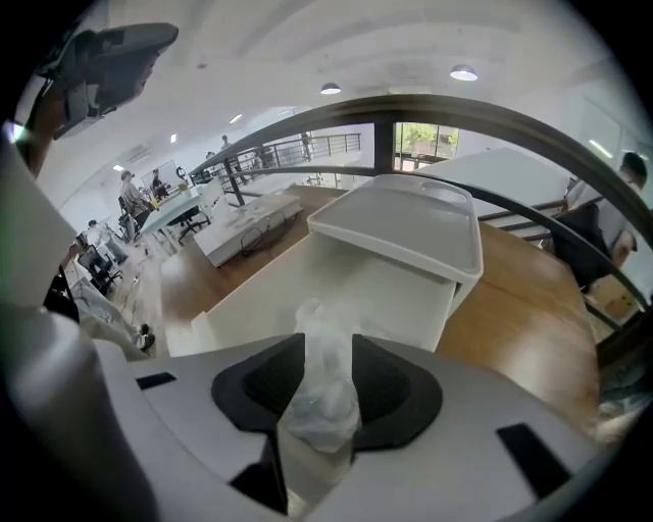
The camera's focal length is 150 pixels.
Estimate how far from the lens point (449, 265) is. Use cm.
11.2 cm

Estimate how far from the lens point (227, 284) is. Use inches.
10.2 in

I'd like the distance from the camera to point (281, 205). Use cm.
38.9 cm

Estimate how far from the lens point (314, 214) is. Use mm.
206 mm

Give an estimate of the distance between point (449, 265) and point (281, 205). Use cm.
38.8 cm

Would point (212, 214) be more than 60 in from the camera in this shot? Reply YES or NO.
NO

